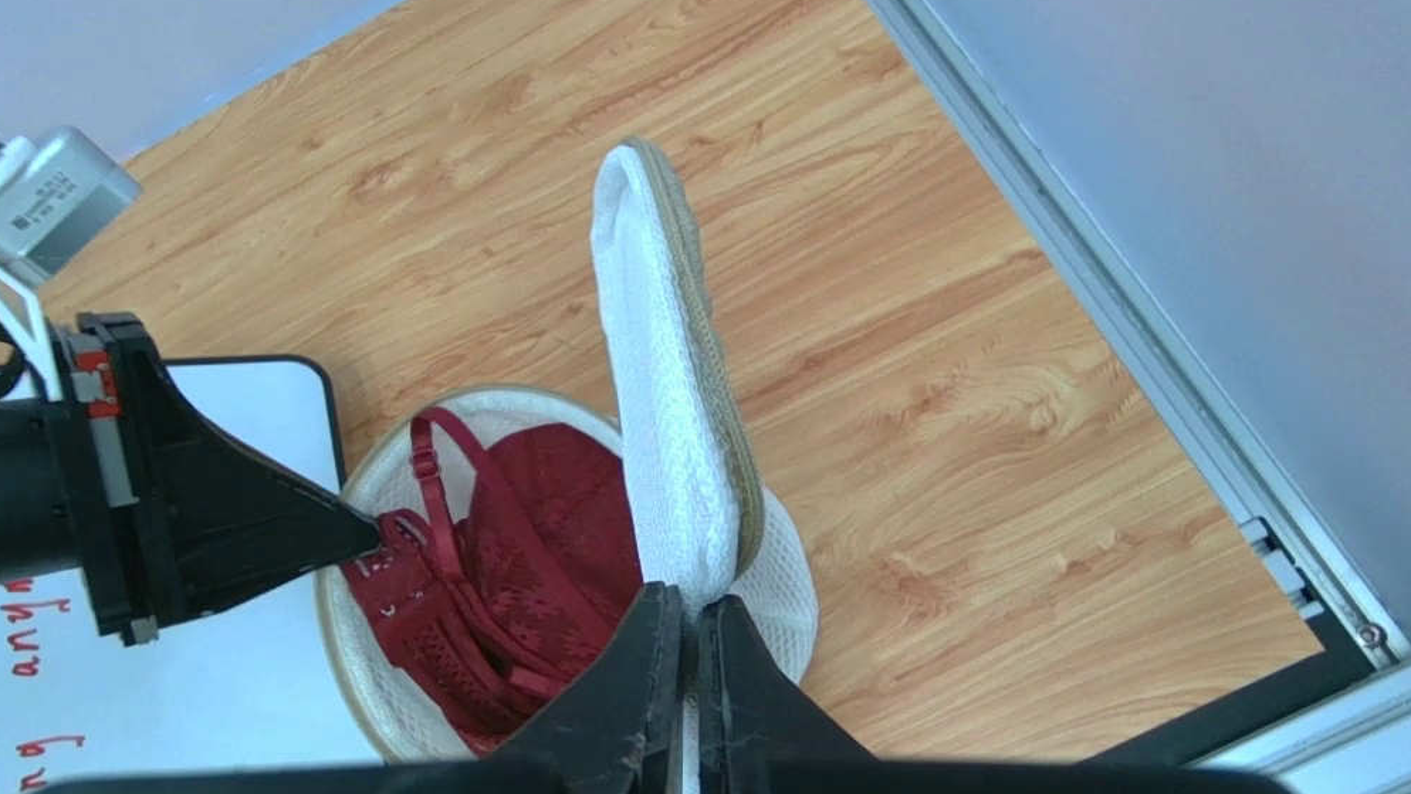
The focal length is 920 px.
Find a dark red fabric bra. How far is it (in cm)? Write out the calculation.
Location: (497, 591)
Edges: (382, 651), (604, 446)
Span in the image = √((604 − 382)² + (651 − 446)²) = 302 px
Real span ≈ 12.0 cm
Distance from the camera = focal length × real span / span in the image = 920 × 12.0 / 302 = 36.6 cm
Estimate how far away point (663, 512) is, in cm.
14.2
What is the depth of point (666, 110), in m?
0.622
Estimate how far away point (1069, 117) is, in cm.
53.4
